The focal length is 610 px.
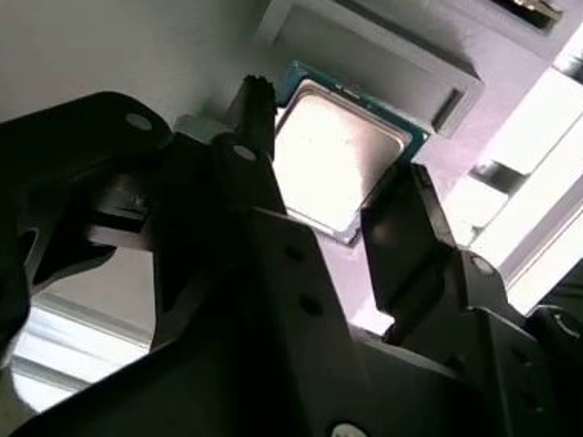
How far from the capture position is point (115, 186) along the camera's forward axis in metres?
0.10

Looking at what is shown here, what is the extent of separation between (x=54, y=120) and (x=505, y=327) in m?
0.08

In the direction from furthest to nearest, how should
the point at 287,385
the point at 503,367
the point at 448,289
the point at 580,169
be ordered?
the point at 580,169 > the point at 448,289 > the point at 503,367 > the point at 287,385

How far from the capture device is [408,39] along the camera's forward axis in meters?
0.15

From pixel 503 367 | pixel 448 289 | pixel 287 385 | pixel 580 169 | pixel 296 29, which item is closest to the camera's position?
pixel 287 385

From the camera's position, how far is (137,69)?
0.539 feet

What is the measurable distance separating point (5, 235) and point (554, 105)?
155 millimetres

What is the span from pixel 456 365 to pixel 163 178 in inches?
2.27

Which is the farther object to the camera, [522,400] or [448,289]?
[448,289]

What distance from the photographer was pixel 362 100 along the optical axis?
0.14 meters

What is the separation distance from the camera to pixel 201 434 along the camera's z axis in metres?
0.07

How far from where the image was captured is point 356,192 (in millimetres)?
153

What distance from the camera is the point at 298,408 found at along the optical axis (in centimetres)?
6.6

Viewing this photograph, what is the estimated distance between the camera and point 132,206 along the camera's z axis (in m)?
0.11

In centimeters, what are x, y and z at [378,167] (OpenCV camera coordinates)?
(2.1, -1.2, 14.9)

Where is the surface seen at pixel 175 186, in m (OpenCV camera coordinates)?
(-0.020, -0.006, 0.106)

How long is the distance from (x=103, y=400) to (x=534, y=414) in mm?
56

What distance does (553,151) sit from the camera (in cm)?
18.4

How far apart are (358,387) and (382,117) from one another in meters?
0.08

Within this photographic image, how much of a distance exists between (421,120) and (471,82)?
0.054 ft

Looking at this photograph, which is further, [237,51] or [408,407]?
[237,51]

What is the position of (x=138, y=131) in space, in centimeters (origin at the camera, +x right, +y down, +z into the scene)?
(-2.7, -1.5, 10.5)
